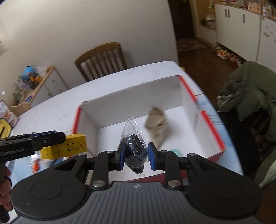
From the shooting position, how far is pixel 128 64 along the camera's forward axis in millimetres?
1251

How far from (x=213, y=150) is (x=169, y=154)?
0.156 metres

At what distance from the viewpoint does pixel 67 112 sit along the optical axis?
0.511 metres

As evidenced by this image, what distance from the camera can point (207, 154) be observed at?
23.3cm

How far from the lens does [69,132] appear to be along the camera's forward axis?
1.395 ft

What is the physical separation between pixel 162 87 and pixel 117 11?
1017 millimetres

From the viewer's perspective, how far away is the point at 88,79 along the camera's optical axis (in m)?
1.163

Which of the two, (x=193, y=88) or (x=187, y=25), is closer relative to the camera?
(x=193, y=88)

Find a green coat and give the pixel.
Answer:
(250, 89)

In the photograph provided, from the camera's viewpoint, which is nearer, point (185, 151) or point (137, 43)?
point (185, 151)

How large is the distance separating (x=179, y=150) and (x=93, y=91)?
441 millimetres

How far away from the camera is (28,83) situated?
89.9cm

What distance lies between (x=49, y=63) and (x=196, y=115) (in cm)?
142.0

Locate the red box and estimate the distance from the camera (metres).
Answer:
(131, 96), 0.324 metres

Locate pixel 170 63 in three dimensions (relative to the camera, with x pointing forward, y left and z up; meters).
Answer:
(0.540, -0.153, 0.236)

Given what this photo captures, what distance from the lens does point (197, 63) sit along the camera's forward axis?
1.777 m

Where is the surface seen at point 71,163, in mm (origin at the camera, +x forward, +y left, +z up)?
(77, 45, -33)

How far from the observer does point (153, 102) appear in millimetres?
345
